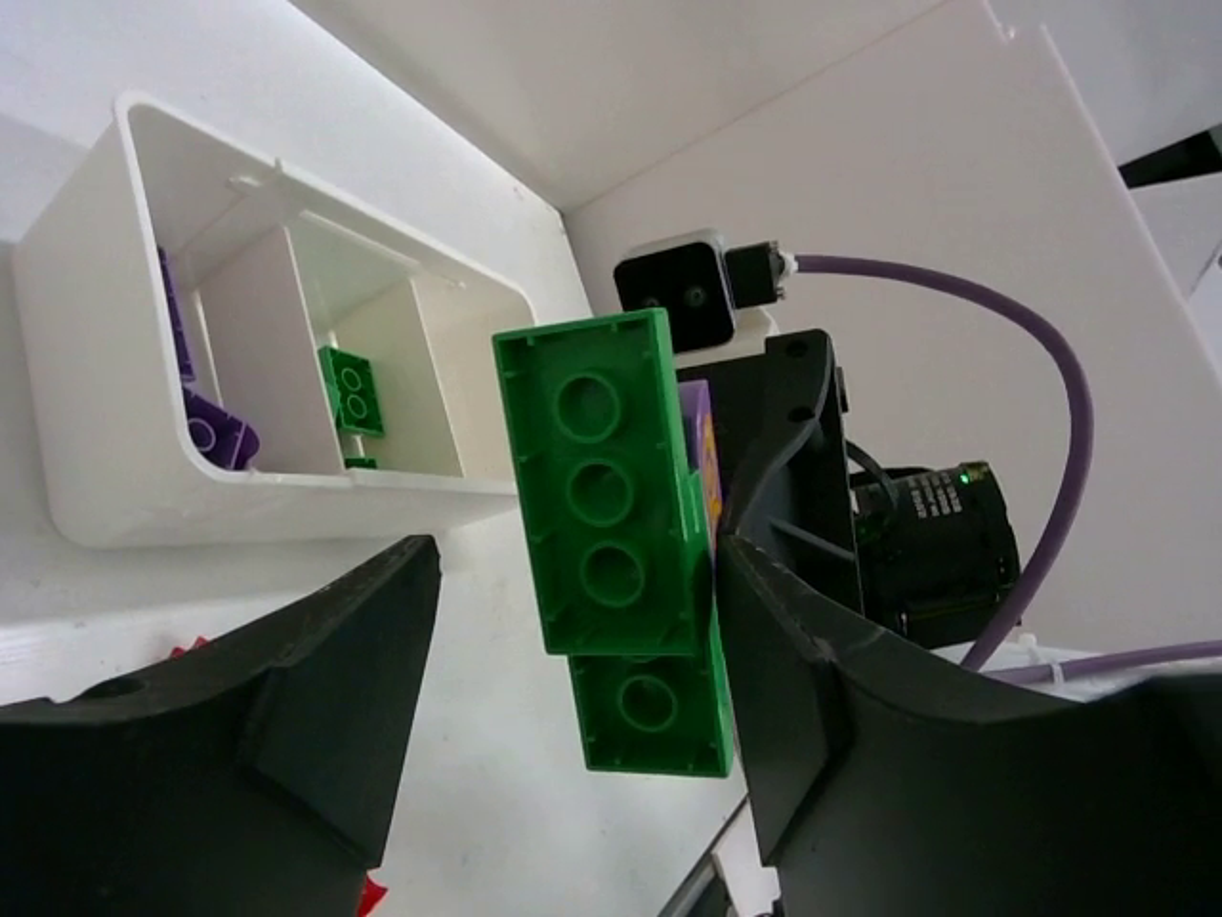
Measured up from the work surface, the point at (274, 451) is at 0.035 metres.
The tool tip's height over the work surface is 0.213 metres.
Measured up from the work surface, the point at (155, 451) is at 0.077 metres.
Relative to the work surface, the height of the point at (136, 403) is 0.072 metres.
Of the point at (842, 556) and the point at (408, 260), the point at (408, 260) is lower.
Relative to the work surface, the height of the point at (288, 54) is 0.000 metres.
